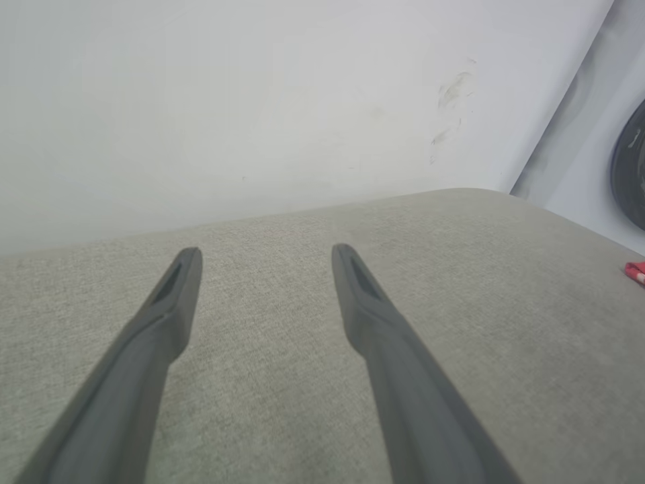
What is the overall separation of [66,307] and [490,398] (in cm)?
22.5

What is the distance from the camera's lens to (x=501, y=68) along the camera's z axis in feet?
2.240

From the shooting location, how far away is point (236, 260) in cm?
23.2

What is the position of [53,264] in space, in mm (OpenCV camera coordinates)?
(-176, 15, 195)

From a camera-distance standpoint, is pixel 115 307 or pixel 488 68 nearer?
pixel 115 307

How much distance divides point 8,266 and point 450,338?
0.920 feet

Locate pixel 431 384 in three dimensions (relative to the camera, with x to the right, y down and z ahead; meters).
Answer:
(0.020, 0.026, 0.064)

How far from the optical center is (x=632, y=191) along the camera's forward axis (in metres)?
0.923

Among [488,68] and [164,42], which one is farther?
[488,68]

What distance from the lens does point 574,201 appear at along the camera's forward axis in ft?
3.271

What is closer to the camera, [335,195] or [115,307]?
[115,307]

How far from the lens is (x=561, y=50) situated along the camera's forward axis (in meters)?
0.778

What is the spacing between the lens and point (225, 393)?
14.2cm

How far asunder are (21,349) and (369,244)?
0.240m

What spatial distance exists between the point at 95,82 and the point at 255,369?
0.316m

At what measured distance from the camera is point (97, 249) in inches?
8.66

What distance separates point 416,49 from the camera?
527mm

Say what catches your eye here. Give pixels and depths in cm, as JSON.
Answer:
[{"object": "white wall", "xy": [190, 101], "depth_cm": 35.4}]
